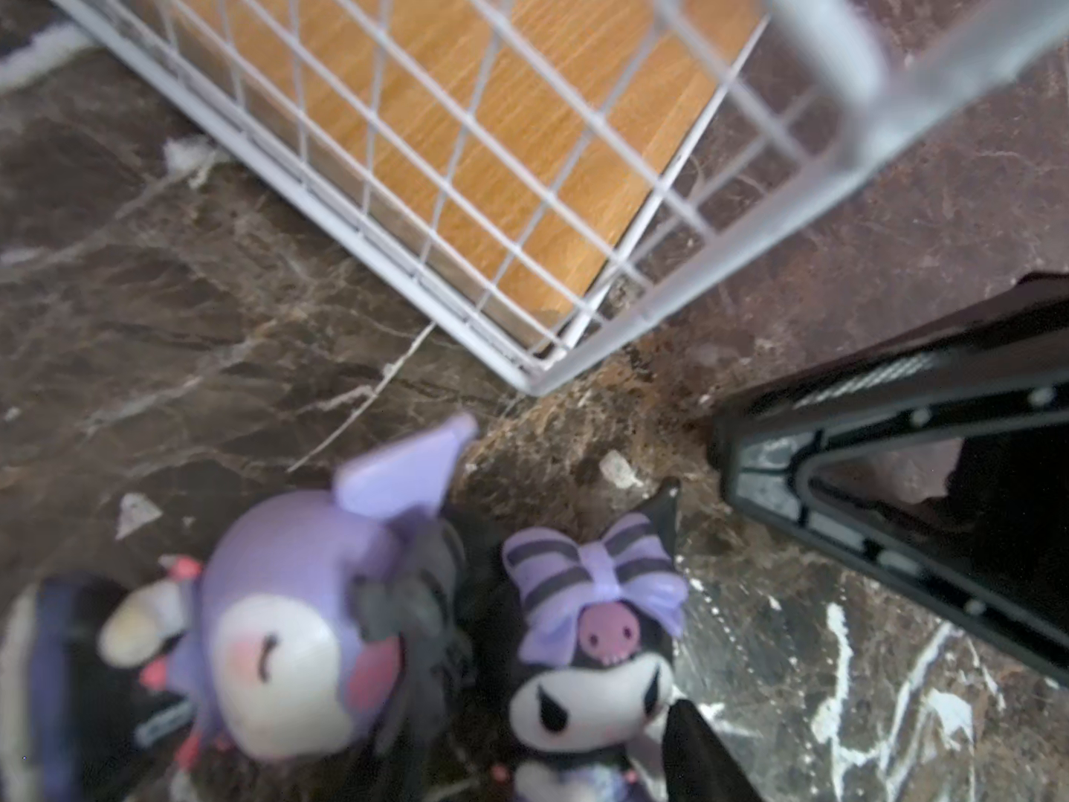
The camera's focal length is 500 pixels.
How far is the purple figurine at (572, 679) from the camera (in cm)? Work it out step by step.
True span ≈ 3.3 cm
Edge pixels: (480, 671), (672, 688)
Span in the image = sqrt((672 - 480)^2 + (688 - 671)^2) = 193 px
Distance from the camera = focal length * true span / span in the image = 500 * 3.3 / 193 = 8.5 cm
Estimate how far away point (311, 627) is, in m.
0.07
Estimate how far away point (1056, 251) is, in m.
0.21
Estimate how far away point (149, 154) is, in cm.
9.3
